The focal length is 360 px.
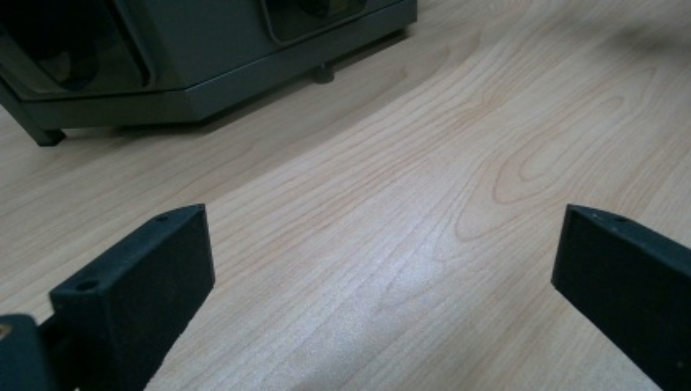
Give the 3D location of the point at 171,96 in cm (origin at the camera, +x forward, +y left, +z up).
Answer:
(14.9, 7.4, 4.2)

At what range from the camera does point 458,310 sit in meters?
0.094

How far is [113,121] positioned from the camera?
16.3 cm

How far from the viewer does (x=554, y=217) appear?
0.113 m

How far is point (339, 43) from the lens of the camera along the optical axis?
0.191 meters

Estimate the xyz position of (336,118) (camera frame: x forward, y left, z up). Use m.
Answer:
(0.166, 0.004, 0.036)

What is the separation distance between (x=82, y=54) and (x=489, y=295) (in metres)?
0.168

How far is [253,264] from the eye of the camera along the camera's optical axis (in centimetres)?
11.1

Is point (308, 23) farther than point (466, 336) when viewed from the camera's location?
Yes

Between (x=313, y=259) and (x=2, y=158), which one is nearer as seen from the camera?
(x=313, y=259)

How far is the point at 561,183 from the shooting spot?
0.124 meters

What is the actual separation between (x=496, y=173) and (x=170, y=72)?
13.3 cm

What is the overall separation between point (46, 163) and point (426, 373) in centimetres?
18.4

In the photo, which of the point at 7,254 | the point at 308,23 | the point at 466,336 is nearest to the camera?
the point at 466,336

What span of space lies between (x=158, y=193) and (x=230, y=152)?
0.033 metres

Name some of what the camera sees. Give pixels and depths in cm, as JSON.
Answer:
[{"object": "stand", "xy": [202, 49], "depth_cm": 14.5}]

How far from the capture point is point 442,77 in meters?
0.184

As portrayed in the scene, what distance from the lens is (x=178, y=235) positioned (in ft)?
0.199
